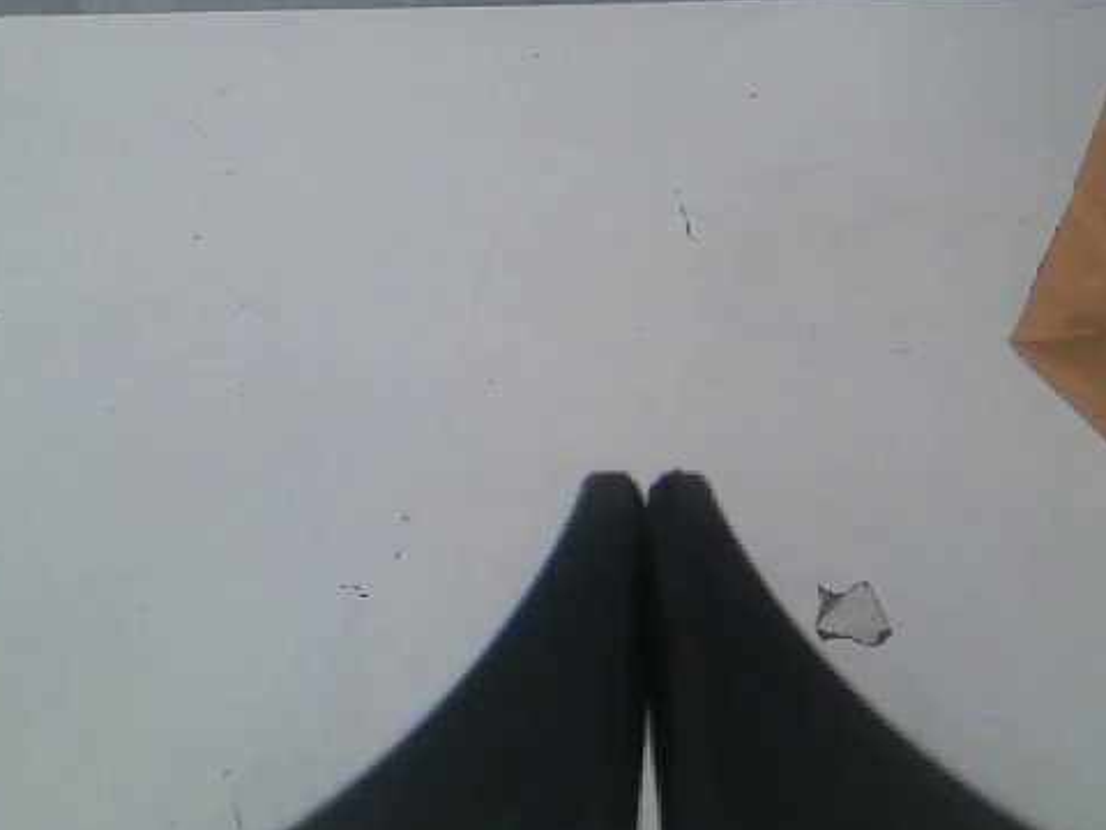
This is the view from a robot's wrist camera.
Q: Width of the small grey shard please.
A: about 19 millimetres
Q: Which is at a greater distance from the camera, the small grey shard or the table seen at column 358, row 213?
A: the table
Q: How far from the small grey shard seen at column 851, row 616 is the table?
A: about 283 millimetres
